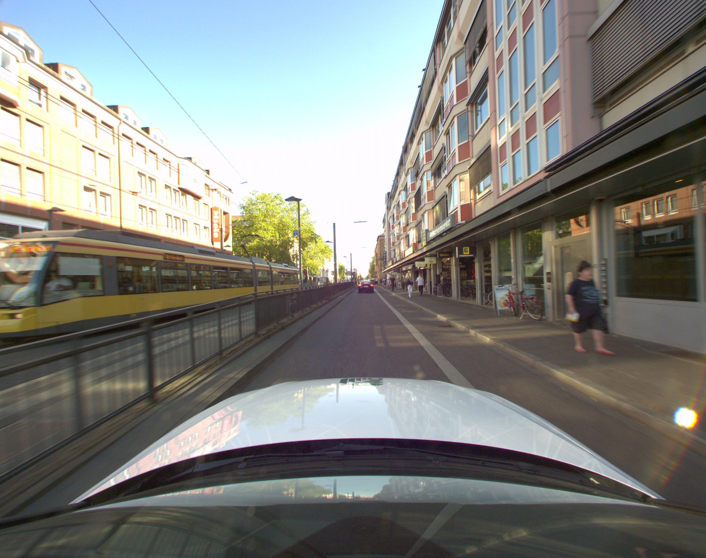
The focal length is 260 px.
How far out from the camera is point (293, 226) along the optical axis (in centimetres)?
5456

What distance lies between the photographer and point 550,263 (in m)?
7.54

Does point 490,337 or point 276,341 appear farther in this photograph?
point 490,337

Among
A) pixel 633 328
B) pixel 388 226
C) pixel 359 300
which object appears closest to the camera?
pixel 633 328

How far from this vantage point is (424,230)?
2195 centimetres

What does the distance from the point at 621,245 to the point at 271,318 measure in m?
8.32

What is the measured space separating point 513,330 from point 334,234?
18494 millimetres

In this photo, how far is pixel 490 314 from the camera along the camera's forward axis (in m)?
10.2

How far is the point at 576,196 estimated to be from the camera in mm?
5581

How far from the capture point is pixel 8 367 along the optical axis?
5376 millimetres

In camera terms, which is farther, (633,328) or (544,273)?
(544,273)

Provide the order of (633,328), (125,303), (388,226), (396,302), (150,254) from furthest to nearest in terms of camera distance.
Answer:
(388,226), (396,302), (150,254), (125,303), (633,328)

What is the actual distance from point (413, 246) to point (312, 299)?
17.4m

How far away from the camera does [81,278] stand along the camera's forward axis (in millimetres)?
7763

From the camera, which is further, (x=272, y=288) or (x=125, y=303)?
(x=272, y=288)

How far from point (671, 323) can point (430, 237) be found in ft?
40.2

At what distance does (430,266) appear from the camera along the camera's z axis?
2161cm

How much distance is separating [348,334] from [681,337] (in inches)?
260

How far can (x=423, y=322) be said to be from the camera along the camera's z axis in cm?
957

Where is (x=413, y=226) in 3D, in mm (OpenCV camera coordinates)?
(5657, -5120, 26854)

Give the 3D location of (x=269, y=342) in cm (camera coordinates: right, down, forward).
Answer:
(-194, 142, 582)

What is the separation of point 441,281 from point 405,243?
16325mm

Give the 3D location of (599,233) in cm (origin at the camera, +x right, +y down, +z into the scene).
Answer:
(542, -96, 592)
